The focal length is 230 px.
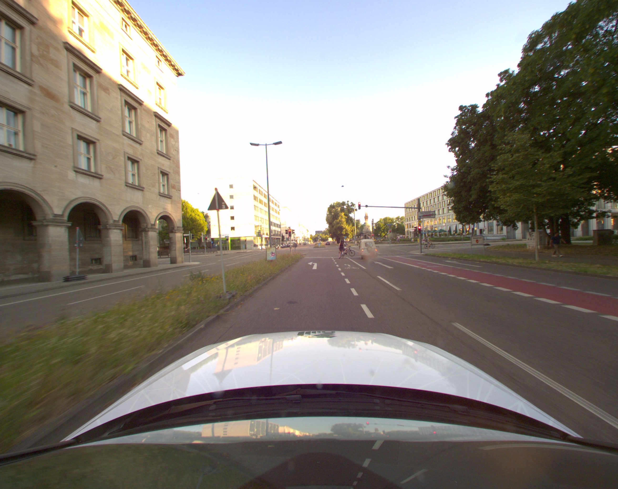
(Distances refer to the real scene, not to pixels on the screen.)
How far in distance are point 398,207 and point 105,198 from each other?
26.7m

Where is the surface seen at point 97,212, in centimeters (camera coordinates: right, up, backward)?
(-1494, 206, -1600)

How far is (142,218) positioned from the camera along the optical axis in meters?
19.6

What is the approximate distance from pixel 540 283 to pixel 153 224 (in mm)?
25389

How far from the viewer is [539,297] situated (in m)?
5.94

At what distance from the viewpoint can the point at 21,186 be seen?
11.5m

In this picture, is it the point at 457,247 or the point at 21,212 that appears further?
the point at 457,247

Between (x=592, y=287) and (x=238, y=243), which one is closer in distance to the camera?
(x=592, y=287)

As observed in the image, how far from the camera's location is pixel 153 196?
20.7 metres

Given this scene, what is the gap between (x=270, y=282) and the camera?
8.95 metres

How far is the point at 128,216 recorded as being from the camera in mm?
22073

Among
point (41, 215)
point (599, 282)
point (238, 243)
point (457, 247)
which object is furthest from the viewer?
point (238, 243)

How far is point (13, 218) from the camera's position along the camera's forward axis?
13789 millimetres

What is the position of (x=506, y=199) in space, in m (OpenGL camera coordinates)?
(10.85, 2.42, -12.96)

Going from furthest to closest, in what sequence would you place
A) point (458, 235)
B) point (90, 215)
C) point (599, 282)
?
point (458, 235)
point (90, 215)
point (599, 282)

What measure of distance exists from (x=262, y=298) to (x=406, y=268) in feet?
29.4

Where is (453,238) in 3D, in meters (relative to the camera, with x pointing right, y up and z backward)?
(42.26, 1.45, -69.91)

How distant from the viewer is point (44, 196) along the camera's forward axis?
41.0ft

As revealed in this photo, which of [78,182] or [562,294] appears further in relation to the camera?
[78,182]

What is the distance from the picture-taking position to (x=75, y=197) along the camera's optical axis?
46.1 feet

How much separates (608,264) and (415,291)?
460 inches

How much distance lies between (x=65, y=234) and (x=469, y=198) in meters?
30.0

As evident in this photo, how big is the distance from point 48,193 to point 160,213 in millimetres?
8796
